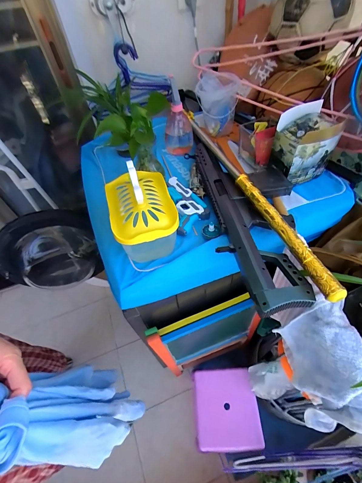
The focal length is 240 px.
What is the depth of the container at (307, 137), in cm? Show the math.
Opposite edges: (323, 100), (285, 176)
True span ≈ 20.6 cm
Apparent span = √((323 - 285)² + (176 - 100)²) = 85 px
Depth = focal length · true span / apparent span = 240 · 20.6 / 85 = 58.2 cm
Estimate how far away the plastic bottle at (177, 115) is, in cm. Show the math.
Opposite edges: (173, 76), (173, 155)
True span ≈ 22.1 cm
Apparent span = 155 - 76 = 79 px
Depth = focal length · true span / apparent span = 240 · 22.1 / 79 = 67.1 cm
